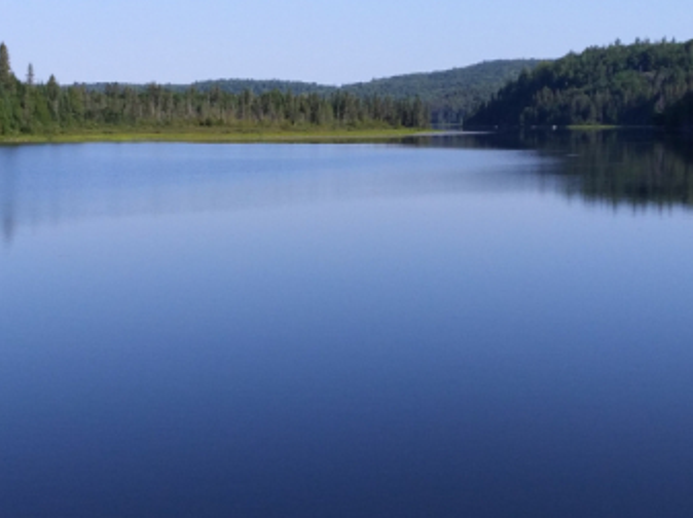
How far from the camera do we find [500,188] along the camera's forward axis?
5326 cm

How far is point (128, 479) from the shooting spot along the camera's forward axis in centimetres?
1173

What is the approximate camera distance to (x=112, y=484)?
1160 cm

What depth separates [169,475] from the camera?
38.9 ft

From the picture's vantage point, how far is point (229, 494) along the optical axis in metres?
11.3

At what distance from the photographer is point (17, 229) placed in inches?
1378

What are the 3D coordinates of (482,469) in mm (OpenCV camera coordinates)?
(1552, 2411, 12092)

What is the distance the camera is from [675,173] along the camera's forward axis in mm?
62681

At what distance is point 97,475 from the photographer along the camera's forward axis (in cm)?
1186

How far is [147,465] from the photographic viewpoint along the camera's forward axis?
1219 centimetres
